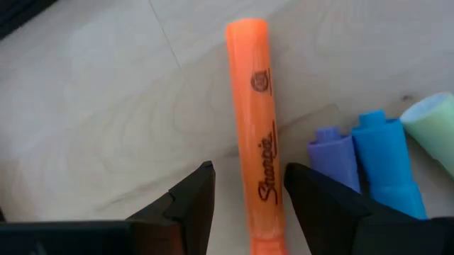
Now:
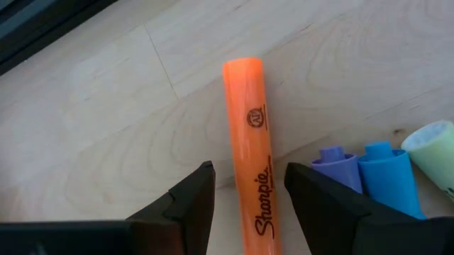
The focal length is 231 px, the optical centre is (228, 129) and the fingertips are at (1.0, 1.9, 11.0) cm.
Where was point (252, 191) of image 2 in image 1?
[255, 157]
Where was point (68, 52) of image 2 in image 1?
[65, 17]
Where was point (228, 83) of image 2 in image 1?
[231, 47]
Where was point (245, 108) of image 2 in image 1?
[249, 72]
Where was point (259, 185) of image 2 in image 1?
[263, 150]
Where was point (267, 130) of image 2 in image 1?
[272, 95]
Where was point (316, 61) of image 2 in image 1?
[324, 23]
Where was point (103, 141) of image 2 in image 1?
[102, 112]
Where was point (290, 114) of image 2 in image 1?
[295, 80]
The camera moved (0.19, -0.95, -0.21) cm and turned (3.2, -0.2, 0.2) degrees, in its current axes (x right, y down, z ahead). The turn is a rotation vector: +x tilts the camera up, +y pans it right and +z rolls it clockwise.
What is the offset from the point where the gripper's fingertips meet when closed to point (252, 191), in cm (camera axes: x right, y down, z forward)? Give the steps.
Same point in image 1: (255, 157)
Lens distortion: small
Corrected for the turn = (255, 157) rotated by (-3.2, 0.2, -0.2) degrees = (256, 170)
Disparity in y = 170 - 191 = -21 px
Pixels from centre = 170 - 129 = 41 px
Depth = (focal length × move down - pixels from centre × move ahead) / disparity = (231 × (-0.95) - 41 × (-0.21)) / (-21) = (-219.45 - (-8.61)) / (-21) = -210.84 / (-21) = 10.0 cm
Right of the camera = (x - centre x) × depth / focal length = (252 - 228) × 10.0 / 231 = 1.0 cm
Down from the camera = (y - centre y) × depth / focal length = (191 - 129) × 10.0 / 231 = 2.7 cm
From the fingertips = (right, down, depth) - fingertips = (1.0, 2.7, 10.0) - (1.0, 1.9, 11.0) = (0.0, 0.8, -1.0) cm
Would the fingertips close on that exact spot? yes
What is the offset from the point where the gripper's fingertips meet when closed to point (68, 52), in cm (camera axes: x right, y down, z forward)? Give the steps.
Same point in image 1: (65, 17)
Lens distortion: small
Corrected for the turn = (65, 17) rotated by (-3.2, 0.2, -0.2) degrees = (70, 33)
Disparity in y = 33 - 52 = -19 px
Pixels from centre = 33 - 129 = -96 px
Depth = (focal length × move down - pixels from centre × move ahead) / disparity = (231 × (-0.95) - (-96) × (-0.21)) / (-19) = (-219.45 - 20.16) / (-19) = -239.61 / (-19) = 12.6 cm
Right of the camera ≈ -8.9 cm
Down from the camera ≈ -4.3 cm
From the fingertips = (right, down, depth) - fingertips = (-8.9, -4.3, 12.6) - (1.0, 1.9, 11.0) = (-9.9, -6.2, 1.6) cm
Would the fingertips close on that exact spot? no
